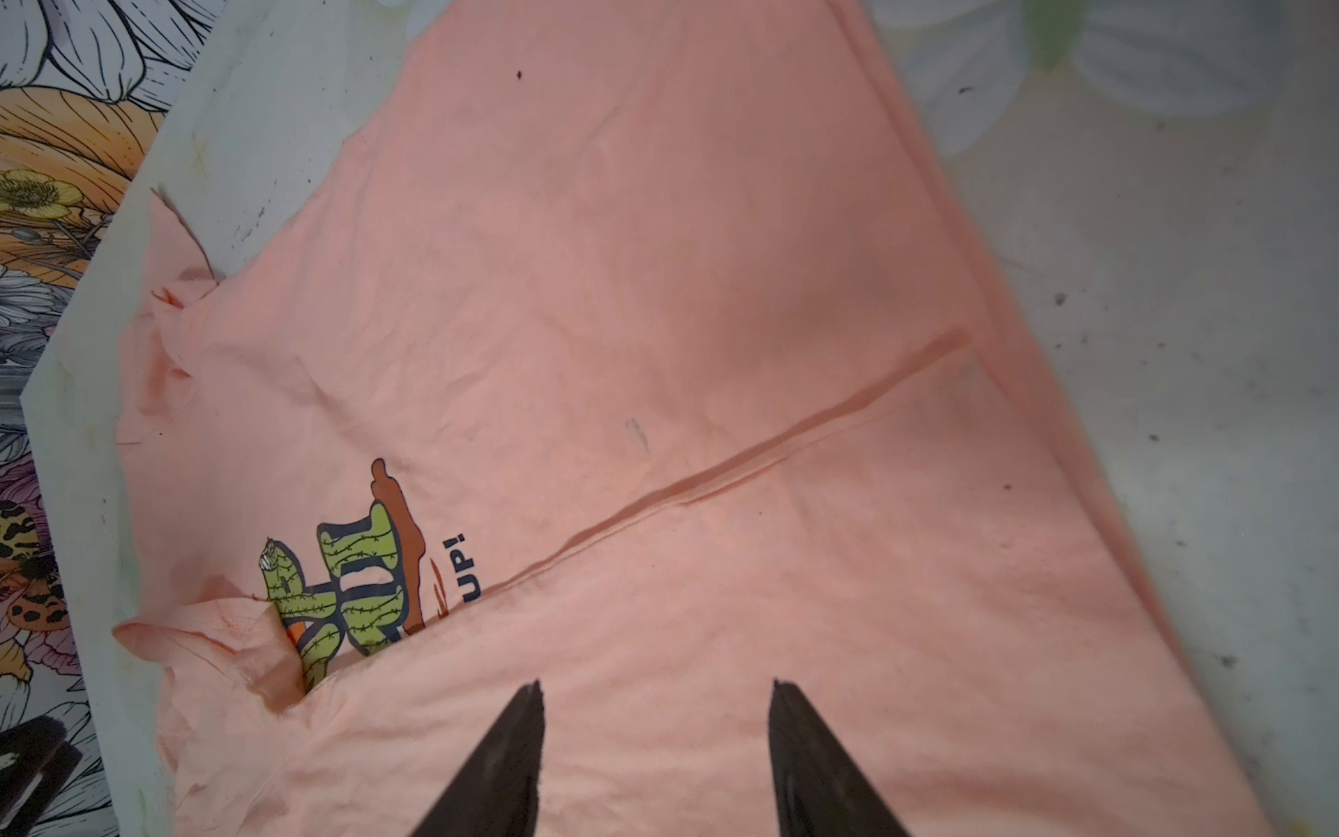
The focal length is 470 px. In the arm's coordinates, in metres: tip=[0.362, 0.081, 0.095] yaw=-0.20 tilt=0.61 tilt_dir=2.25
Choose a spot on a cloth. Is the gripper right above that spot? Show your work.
Cloth: at (621, 388)
Going straight down, the gripper lands at: (762, 571)
Error right in the picture: about -0.056 m
Error up in the picture: about 0.060 m
Picture right, in the arm's axes = (cos(yaw), sin(yaw)) = (cos(-0.20), sin(-0.20)) = (0.980, -0.199)
Picture up, in the arm's axes = (-sin(yaw), cos(yaw)) = (0.199, 0.980)
Move = error right * picture right + error up * picture up = -0.056 * (0.980, -0.199) + 0.060 * (0.199, 0.980) = (-0.043, 0.070) m
Goal = tip + move = (0.362, 0.081) + (-0.043, 0.070) = (0.319, 0.151) m
Length of the move = sqrt((-0.043)^2 + 0.070^2) = 0.082 m
Lined up (within 0.02 m)? 0.082 >= 0.02, so no
